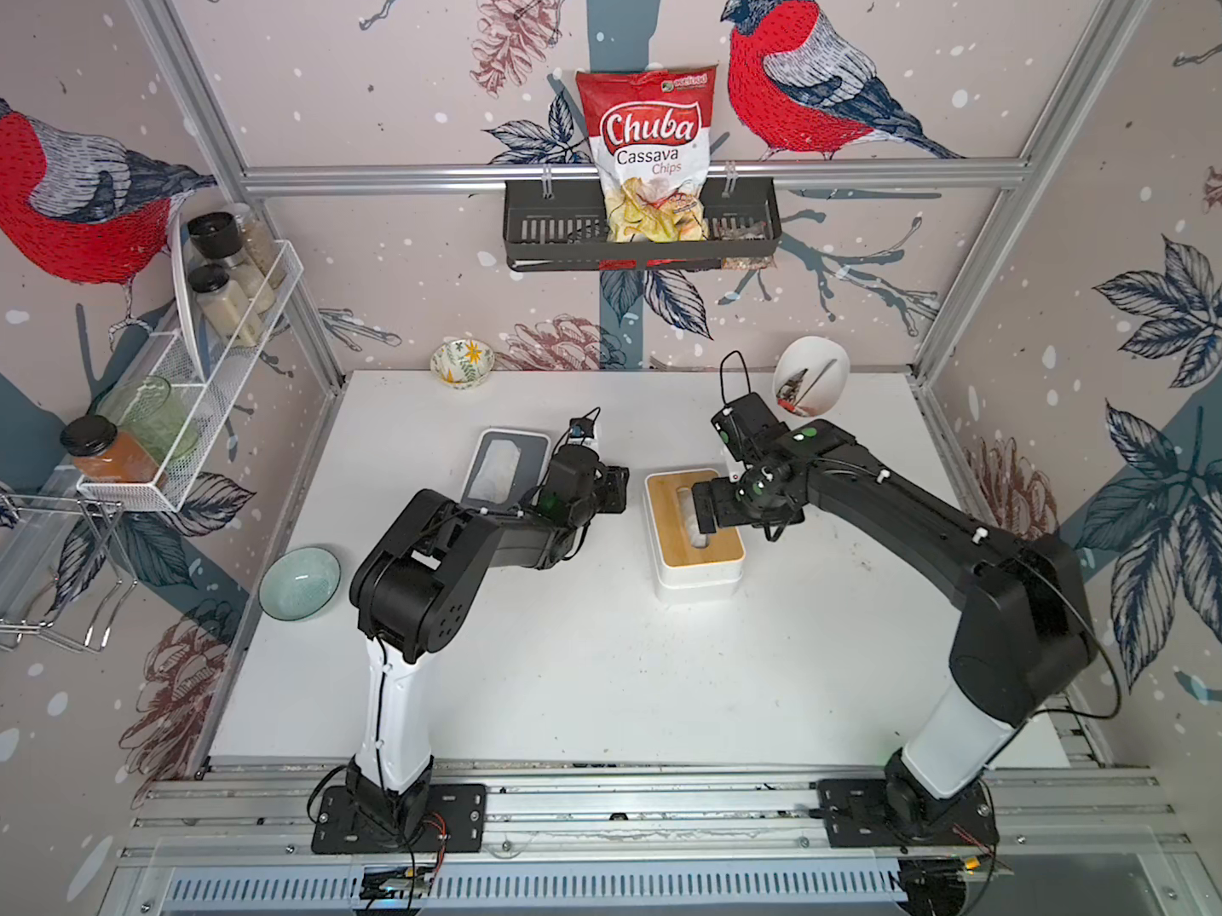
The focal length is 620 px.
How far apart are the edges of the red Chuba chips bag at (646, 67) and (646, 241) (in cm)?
21.6
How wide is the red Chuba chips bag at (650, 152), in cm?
16.2
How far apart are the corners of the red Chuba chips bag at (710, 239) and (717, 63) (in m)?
0.221
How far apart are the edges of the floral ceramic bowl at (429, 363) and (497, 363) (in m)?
0.129
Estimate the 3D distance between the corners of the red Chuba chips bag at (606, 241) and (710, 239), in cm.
14.9
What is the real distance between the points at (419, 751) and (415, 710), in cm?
6.6
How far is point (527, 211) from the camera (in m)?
0.953
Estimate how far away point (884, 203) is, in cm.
103.3
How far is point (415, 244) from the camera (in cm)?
107.1
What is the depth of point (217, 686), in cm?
89.3
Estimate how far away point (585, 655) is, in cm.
87.7
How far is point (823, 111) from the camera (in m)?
0.913
